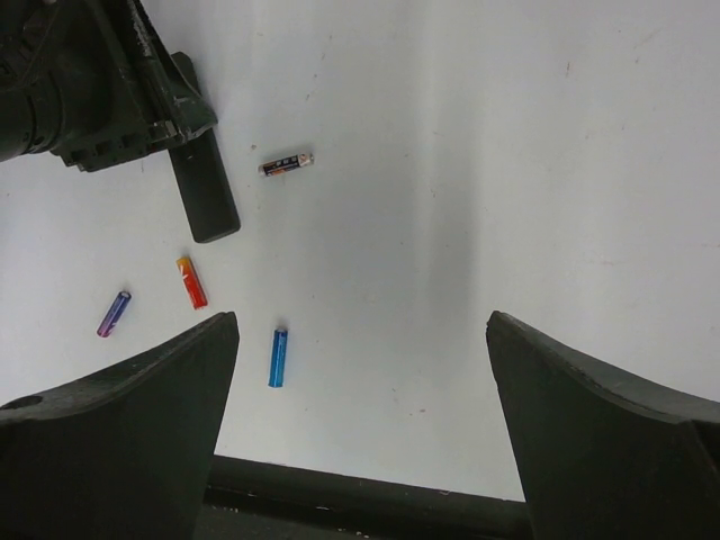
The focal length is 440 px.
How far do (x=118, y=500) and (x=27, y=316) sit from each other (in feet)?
1.386

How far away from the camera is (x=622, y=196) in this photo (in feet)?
0.896

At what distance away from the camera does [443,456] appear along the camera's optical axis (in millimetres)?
308

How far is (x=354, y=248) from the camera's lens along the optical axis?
1.052ft

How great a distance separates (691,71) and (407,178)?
0.181m

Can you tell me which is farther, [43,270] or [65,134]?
[43,270]

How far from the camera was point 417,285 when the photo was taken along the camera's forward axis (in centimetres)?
30.9

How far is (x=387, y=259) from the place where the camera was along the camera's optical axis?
31.5cm

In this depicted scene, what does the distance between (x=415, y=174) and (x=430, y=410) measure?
0.165 meters

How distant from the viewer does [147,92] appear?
256 millimetres

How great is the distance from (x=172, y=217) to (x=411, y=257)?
0.200 m

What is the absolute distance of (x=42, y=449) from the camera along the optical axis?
2.38 inches

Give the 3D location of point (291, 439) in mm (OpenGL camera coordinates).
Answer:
(-56, -129, -338)

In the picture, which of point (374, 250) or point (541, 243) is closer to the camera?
point (541, 243)

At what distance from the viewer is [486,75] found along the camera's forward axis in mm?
293

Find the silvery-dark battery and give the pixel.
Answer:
[287,164]

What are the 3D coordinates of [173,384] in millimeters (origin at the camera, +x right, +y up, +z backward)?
(-44, -26, -100)
